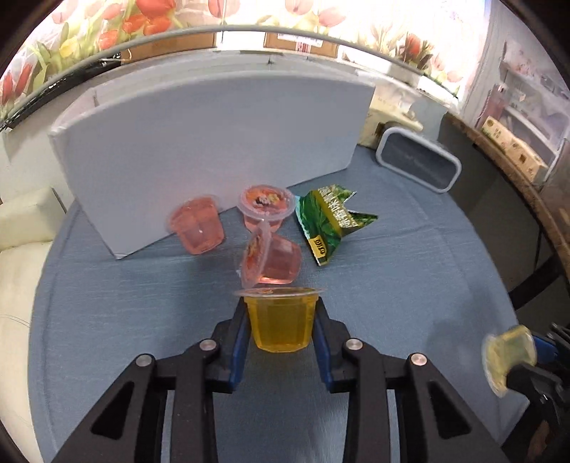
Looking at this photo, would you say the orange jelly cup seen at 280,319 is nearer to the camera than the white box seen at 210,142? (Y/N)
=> Y
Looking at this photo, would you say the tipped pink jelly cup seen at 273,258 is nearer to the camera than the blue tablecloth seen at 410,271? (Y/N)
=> Y
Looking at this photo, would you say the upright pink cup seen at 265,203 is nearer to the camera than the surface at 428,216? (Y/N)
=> Y
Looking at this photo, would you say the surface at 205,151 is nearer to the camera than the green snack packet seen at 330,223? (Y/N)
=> Y
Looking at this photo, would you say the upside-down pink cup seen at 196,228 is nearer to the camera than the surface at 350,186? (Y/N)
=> Y
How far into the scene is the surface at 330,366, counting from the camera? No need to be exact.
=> Close to 7 centimetres.
